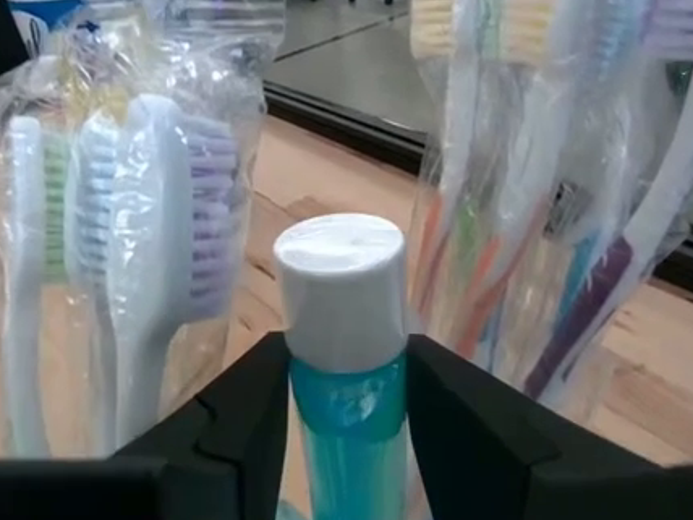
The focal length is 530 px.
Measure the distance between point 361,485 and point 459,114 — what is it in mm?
93

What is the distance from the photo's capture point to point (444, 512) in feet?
0.277

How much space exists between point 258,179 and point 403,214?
5.04 inches

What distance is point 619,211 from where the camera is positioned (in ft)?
0.379

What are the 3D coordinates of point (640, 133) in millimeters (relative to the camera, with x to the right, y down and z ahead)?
(56, -24, 108)

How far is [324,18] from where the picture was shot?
4207 mm

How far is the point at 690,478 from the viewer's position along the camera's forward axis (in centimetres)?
4.0

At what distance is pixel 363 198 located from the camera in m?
0.386

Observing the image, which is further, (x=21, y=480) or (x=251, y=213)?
(x=251, y=213)

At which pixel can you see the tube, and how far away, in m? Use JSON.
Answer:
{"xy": [342, 375], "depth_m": 0.092}

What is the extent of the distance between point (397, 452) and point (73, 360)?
0.750 feet

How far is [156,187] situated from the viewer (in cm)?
8.8

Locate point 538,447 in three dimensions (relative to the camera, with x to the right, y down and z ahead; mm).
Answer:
(22, 22, 64)

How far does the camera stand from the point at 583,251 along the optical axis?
0.401 feet

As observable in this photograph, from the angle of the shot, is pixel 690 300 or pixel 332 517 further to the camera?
pixel 690 300

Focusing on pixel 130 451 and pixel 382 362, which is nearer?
pixel 130 451

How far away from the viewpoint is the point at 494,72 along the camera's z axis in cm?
12.9

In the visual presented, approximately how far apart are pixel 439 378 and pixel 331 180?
1.101 feet
